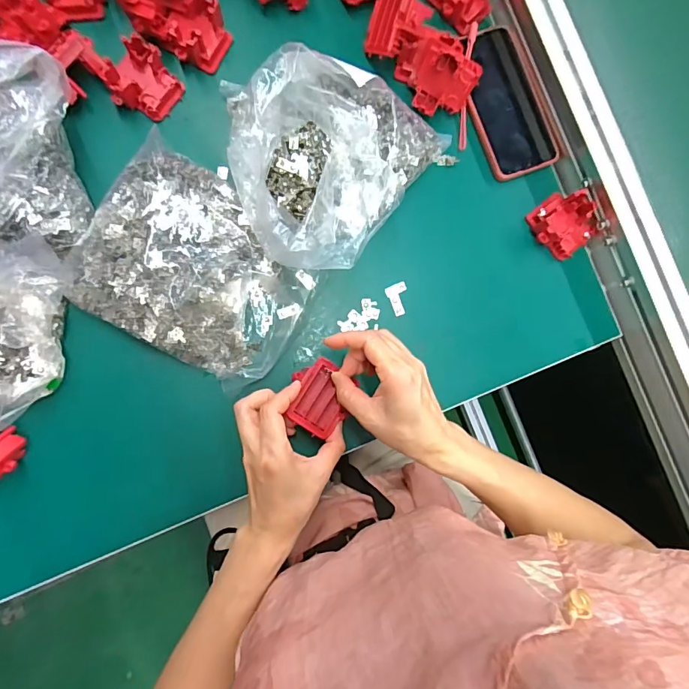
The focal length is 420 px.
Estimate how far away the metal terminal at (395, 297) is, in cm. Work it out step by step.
Opposite edges: (397, 283), (397, 317)
Physical span across the line of sight ≈ 3.7 cm
Apparent span = 317 − 283 = 34 px
Depth = focal length × physical span ÷ apparent span = 420 × 3.7 ÷ 34 = 45.7 cm
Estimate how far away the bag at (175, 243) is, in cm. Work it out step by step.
Opposite edges: (99, 204), (293, 330)
Physical span across the line of sight ≈ 22.3 cm
Apparent span = √((293 − 99)² + (330 − 204)²) = 231 px
Depth = focal length × physical span ÷ apparent span = 420 × 22.3 ÷ 231 = 40.5 cm
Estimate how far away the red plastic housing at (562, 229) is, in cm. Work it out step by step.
Opposite edges: (539, 243), (593, 200)
Physical span across the line of sight ≈ 7.5 cm
Apparent span = √((593 − 539)² + (243 − 200)²) = 69 px
Depth = focal length × physical span ÷ apparent span = 420 × 7.5 ÷ 69 = 45.7 cm
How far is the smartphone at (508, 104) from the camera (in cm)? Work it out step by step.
Opposite edges: (482, 31), (529, 173)
Physical span across the line of sight ≈ 16.7 cm
Apparent span = √((529 − 482)² + (173 − 31)²) = 150 px
Depth = focal length × physical span ÷ apparent span = 420 × 16.7 ÷ 150 = 46.8 cm
